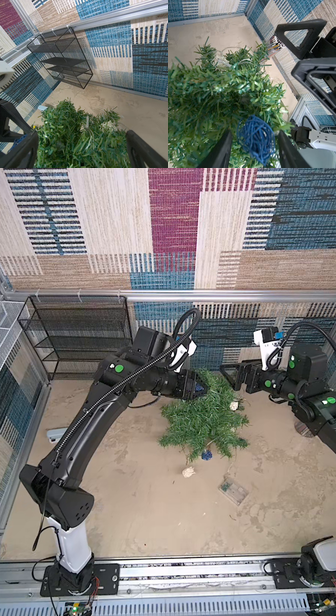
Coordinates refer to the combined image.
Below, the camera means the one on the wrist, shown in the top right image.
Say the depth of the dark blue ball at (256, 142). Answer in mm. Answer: 86 millimetres
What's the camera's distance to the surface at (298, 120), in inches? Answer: 25.1 inches
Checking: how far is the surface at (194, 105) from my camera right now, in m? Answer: 0.116 metres
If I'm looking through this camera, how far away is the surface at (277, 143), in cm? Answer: 9.5 centimetres
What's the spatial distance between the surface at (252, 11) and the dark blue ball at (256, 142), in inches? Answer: 31.2 inches
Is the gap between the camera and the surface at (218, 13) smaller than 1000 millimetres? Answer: Yes
